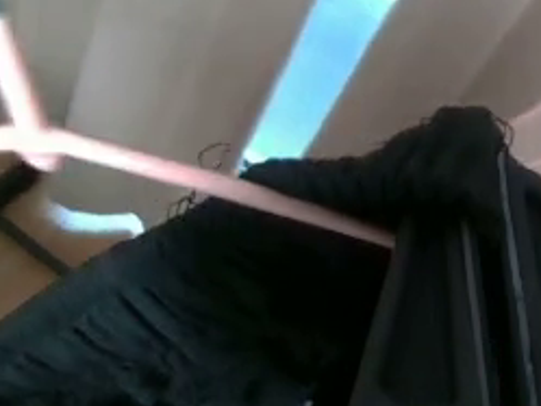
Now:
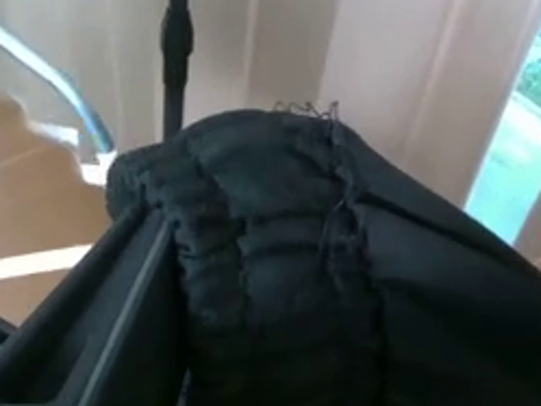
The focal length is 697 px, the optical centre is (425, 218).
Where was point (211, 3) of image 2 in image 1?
out of view
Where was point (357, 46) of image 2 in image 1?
out of view
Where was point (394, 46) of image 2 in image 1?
out of view
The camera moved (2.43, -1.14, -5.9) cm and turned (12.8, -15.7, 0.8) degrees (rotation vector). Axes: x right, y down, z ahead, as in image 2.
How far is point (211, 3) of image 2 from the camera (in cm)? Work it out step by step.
Same point in image 1: out of view, so can't triangulate
Estimated depth ≈ 102.9 cm
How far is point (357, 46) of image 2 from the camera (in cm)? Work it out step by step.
Same point in image 1: out of view, so can't triangulate
Estimated depth ≈ 88.6 cm
